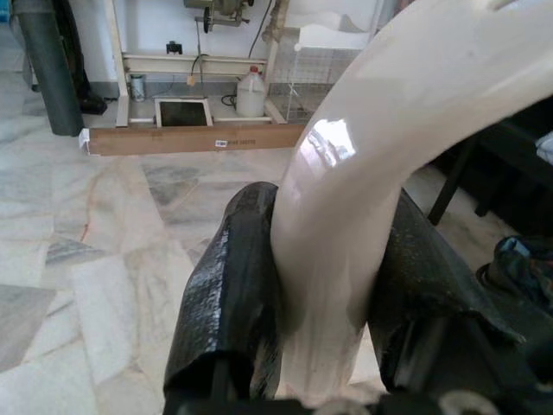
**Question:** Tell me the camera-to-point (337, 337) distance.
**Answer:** approximately 7.6 cm

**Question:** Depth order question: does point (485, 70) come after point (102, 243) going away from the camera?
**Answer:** no

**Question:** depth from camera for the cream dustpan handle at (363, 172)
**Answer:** approximately 8.4 cm

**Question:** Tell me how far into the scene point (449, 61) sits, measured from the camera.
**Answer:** approximately 7.3 cm

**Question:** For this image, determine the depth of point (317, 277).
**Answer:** approximately 6.5 cm

